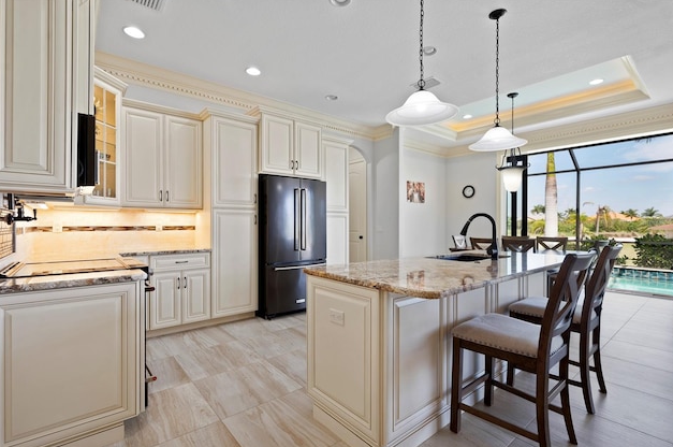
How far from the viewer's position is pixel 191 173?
3715 millimetres

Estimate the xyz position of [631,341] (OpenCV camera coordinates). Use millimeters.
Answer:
(2904, 1156, 3149)

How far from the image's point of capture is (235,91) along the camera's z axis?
4.11 meters

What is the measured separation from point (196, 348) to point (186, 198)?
5.43 feet

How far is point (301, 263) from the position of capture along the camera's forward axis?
4046 millimetres

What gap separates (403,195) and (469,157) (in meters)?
2.43

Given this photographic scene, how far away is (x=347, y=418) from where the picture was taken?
1688mm

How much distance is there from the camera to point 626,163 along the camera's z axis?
17.6 ft

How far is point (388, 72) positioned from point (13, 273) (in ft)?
11.9

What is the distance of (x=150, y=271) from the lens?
276cm

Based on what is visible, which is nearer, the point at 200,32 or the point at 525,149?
the point at 200,32

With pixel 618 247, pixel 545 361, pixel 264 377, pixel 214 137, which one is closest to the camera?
pixel 545 361

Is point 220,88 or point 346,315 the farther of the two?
point 220,88

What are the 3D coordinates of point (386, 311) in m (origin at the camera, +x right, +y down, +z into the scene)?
(0.23, 0.41, 1.49)

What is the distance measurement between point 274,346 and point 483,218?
17.1 feet

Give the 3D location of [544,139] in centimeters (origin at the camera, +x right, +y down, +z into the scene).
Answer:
(371, -150, 568)

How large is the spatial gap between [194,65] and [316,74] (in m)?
1.32

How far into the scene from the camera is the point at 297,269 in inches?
158

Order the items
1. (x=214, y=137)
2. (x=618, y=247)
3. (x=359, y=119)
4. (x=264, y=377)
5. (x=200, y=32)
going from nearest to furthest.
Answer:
(x=618, y=247)
(x=264, y=377)
(x=200, y=32)
(x=214, y=137)
(x=359, y=119)

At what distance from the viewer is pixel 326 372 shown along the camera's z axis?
180cm

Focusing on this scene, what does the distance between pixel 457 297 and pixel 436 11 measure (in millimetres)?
2235

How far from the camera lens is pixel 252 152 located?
12.7 ft
